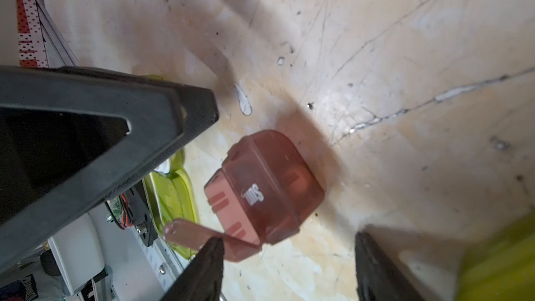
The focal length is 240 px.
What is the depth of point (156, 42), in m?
0.17
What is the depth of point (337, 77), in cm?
8.8
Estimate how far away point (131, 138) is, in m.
0.08
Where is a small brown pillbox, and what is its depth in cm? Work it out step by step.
Pixel: (264, 184)
Edges: (212, 176), (286, 237)
Size in pixels = √((286 - 212)² + (237 - 176)²) = 96 px
Real size ≈ 3.9 cm
Distance from the camera = focal length × real size / size in pixels = 240 × 3.9 / 96 = 9.8 cm
